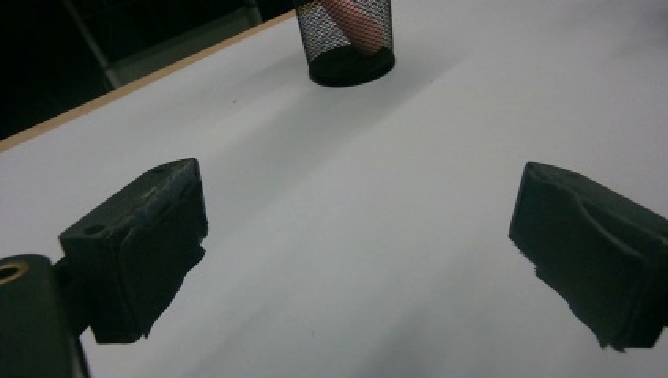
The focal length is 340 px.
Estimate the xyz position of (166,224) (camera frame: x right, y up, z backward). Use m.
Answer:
(-0.038, -0.008, -0.077)

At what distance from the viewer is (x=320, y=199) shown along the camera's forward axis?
0.202 metres

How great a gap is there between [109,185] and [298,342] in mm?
199

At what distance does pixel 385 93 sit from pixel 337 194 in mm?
120

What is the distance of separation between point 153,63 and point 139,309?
179.9 centimetres

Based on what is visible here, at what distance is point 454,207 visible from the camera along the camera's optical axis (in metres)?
0.180

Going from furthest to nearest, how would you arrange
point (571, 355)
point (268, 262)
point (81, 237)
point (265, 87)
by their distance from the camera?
point (265, 87)
point (268, 262)
point (571, 355)
point (81, 237)

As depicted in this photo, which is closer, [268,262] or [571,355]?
[571,355]

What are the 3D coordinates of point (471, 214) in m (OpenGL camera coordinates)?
(0.070, -0.013, -0.174)

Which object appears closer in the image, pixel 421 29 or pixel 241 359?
pixel 241 359

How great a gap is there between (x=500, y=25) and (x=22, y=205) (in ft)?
1.459

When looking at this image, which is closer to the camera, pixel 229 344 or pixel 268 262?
pixel 229 344

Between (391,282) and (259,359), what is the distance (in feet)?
0.211

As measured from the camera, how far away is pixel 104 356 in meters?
0.150

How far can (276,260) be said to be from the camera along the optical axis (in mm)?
174

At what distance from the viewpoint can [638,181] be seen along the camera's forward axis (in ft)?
0.562

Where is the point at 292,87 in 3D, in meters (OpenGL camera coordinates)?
(-0.039, 0.096, -0.321)

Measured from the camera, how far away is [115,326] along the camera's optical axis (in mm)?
67

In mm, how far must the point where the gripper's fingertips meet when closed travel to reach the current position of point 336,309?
70

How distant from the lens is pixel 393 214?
18.3 centimetres

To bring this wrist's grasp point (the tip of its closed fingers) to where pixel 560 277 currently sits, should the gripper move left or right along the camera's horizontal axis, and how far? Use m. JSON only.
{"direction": "right", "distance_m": 0.048}

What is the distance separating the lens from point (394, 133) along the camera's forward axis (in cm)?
23.7

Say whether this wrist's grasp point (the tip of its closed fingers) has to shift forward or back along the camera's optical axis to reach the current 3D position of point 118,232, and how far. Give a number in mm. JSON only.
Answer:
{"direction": "back", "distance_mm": 44}

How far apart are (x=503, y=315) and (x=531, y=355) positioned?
0.016 meters

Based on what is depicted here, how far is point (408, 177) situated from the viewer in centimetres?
20.3

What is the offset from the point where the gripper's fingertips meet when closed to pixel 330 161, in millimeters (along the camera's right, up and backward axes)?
(-7, 14, -119)

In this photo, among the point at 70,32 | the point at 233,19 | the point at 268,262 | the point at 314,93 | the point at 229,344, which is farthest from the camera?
the point at 233,19
